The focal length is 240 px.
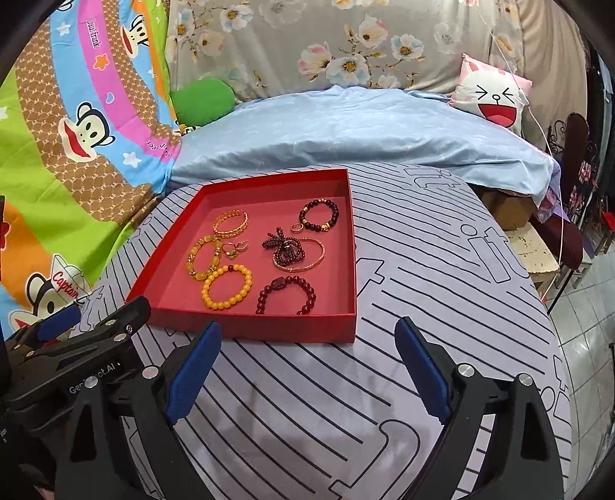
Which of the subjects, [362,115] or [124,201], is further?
[362,115]

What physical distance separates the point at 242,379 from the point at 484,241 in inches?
12.83

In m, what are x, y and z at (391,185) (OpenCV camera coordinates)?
(0.139, -0.125, 0.374)

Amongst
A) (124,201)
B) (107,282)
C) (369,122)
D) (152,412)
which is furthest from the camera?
(369,122)

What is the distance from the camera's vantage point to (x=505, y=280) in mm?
206

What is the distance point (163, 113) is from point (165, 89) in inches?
9.55

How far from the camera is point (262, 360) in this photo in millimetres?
199

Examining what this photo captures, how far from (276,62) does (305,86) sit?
20.7 cm

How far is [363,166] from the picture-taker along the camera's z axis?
433 mm

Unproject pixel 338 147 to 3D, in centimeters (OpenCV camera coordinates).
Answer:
(6.7, -25.1, 49.3)

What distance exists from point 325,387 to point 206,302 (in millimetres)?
156

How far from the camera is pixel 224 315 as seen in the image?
0.600 feet

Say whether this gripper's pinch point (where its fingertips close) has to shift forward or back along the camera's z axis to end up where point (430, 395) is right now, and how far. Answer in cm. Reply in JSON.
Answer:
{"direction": "back", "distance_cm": 6.3}

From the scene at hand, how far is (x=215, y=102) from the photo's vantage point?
931 millimetres

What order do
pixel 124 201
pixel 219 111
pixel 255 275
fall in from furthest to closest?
1. pixel 219 111
2. pixel 124 201
3. pixel 255 275

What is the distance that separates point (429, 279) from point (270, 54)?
4.117ft

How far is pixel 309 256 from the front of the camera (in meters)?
0.280

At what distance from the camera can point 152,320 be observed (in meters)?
0.219

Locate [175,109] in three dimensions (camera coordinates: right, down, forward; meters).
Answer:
(-0.625, -0.699, 0.825)

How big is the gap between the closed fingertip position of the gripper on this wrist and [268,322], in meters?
0.063

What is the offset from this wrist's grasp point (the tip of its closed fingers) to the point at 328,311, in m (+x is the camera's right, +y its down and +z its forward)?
(0.017, 0.014, 0.095)

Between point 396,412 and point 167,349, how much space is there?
23.3cm

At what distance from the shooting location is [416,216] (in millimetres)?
306

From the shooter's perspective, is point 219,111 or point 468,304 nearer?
point 468,304

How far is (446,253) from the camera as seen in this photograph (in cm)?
25.0

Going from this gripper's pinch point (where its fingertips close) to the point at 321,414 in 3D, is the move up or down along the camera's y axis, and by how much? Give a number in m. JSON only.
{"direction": "down", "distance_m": 0.085}

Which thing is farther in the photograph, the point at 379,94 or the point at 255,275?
the point at 379,94
